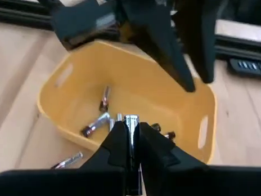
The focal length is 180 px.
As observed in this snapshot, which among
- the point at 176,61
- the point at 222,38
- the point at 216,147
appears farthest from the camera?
the point at 222,38

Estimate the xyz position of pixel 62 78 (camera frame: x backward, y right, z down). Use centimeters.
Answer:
(-25.7, -10.0, -2.7)

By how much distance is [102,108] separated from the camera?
279 mm

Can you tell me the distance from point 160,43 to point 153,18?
0.059 feet

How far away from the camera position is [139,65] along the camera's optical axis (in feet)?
0.939

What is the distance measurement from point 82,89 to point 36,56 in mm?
119

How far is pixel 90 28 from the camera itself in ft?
0.402

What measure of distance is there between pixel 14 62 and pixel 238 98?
416 mm

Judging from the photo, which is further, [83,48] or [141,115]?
[141,115]

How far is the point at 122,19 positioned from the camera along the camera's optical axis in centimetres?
13.0

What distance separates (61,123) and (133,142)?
194 millimetres

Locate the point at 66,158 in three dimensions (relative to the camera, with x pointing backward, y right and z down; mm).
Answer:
(-229, -83, 79)

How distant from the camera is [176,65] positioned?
145mm

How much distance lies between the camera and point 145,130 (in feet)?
0.301

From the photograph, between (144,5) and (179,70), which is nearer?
(144,5)

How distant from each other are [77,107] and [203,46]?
19.9 cm

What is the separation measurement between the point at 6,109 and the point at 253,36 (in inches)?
22.38

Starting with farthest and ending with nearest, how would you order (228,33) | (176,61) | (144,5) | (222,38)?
(228,33) → (222,38) → (176,61) → (144,5)

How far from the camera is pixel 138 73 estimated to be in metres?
0.297

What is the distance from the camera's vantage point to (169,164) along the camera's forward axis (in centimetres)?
6.3

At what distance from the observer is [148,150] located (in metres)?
0.075

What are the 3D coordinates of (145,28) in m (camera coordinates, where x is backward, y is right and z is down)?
(-0.130, 0.010, -0.049)

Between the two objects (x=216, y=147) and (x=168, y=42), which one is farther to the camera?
(x=216, y=147)
